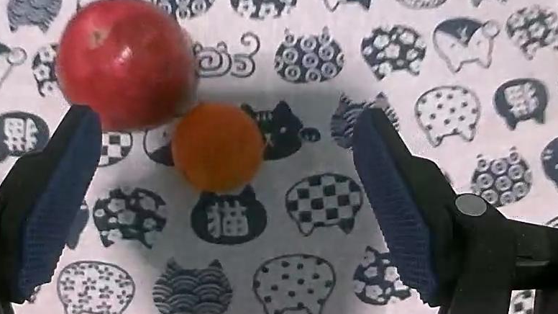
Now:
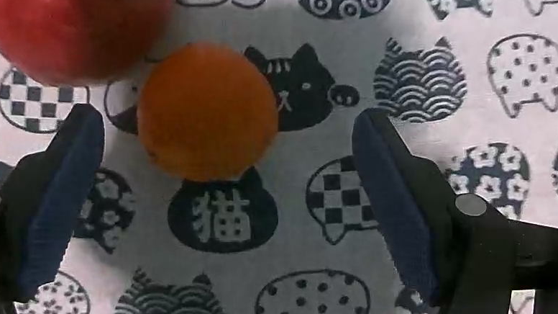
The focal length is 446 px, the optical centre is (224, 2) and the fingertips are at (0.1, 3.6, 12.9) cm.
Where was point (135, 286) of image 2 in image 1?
[168, 272]
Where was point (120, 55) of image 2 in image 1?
[161, 112]
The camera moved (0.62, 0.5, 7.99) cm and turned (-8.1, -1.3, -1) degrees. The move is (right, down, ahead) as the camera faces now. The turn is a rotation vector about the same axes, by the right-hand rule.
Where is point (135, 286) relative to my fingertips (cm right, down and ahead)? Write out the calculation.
Same point in image 1: (168, 272)
Lens distortion: noticeable, but triangulation still works here
Corrected for the turn = (168, 272) rotated by (8.1, 1.3, 1) degrees = (178, 191)
Parallax in y = 191 - 286 = -95 px
Pixels from centre = 191 - 2 = 189 px
Depth = (focal length × move down - pixels from centre × move ahead) / parallax = (446 × 0.5 - 189 × 7.99) / (-95) = (223 - 1510.11) / (-95) = -1287.11 / (-95) = 13.5 cm
Right of the camera ≈ -3.3 cm
Down from the camera ≈ 10.3 cm
From the fingertips = (right, down, depth) - fingertips = (-3.3, 10.3, 13.5) - (0.1, 3.6, 12.9) = (-3.4, 6.7, 0.6) cm
Between the fingers? no
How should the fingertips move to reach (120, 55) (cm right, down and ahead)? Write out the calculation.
Same point in image 1: (161, 112)
Lens distortion: small
Corrected for the turn = (161, 112) rotated by (8.1, 1.3, 1) degrees = (171, 46)
Parallax in x = 171 - 120 = 51 px
Pixels from centre = 171 - 224 = -53 px
Depth = (focal length × move right - pixels from centre × move ahead) / parallax = (446 × 0.62 - (-53) × 7.99) / 51 = (276.52 - (-423.47)) / 51 = 699.99 / 51 = 13.7 cm
Right of the camera = (x - centre x) × depth / focal length = (120 - 224) × 13.7 / 446 = -3.2 cm
Down from the camera = (y - centre y) × depth / focal length = (55 - 2) × 13.7 / 446 = 1.6 cm
From the fingertips = (right, down, depth) - fingertips = (-3.2, 1.6, 13.7) - (0.1, 3.6, 12.9) = (-3.3, -2.0, 0.8) cm
Between the fingers? maybe
